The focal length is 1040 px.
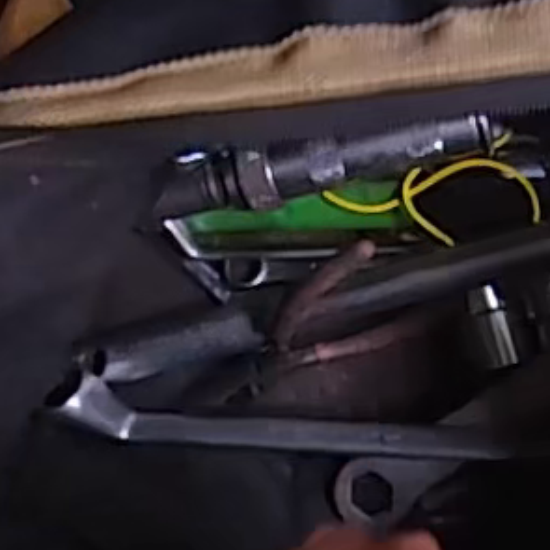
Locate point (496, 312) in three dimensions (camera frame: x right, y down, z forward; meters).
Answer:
(0.095, 0.016, 0.445)

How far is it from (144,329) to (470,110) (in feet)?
0.579

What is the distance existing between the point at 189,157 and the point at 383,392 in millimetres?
148

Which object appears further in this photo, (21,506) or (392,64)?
(21,506)

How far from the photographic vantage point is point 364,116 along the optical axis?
0.411 meters

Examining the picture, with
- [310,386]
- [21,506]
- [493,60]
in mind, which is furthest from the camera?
[310,386]

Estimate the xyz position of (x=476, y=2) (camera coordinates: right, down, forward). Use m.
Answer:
(0.059, -0.080, 0.297)

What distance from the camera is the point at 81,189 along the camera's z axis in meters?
0.367

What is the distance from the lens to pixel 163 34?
33.4 cm

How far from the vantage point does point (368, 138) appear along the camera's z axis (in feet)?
1.355

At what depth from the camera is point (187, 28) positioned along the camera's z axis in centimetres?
33.2

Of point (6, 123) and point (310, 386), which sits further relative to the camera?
point (310, 386)

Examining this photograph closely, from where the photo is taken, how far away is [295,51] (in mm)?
306

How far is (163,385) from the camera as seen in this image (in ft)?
1.585

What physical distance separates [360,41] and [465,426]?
0.200 metres

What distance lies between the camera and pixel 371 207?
43.9 centimetres

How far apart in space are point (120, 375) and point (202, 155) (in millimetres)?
111

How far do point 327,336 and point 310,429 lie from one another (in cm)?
3.9

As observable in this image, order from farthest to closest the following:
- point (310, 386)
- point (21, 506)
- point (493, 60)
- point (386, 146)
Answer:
1. point (310, 386)
2. point (386, 146)
3. point (21, 506)
4. point (493, 60)

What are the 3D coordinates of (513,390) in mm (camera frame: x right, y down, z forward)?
(100, 48, 441)

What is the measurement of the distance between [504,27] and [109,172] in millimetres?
152

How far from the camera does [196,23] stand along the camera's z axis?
0.332 metres

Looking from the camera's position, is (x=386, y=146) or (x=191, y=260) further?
(x=191, y=260)
